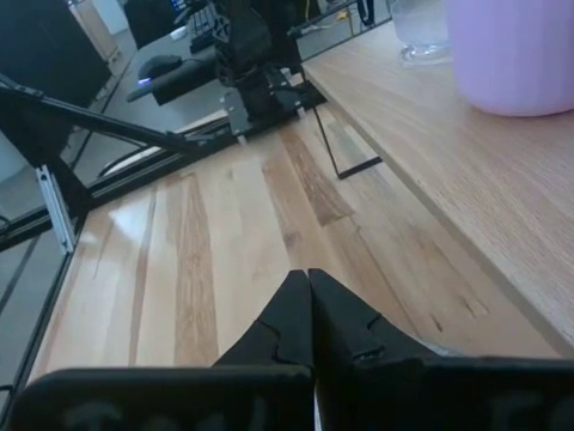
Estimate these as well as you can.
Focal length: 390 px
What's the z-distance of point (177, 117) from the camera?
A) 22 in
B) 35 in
B

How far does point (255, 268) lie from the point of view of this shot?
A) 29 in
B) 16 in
B

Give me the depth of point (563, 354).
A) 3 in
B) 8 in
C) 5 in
C

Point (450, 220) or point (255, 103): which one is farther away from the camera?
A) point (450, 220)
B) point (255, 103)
B

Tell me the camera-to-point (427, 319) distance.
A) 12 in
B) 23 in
A

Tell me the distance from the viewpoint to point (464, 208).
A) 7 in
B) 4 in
A

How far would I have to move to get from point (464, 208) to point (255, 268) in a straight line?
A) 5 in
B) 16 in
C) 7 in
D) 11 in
D

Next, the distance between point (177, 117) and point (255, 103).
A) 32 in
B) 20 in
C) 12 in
C

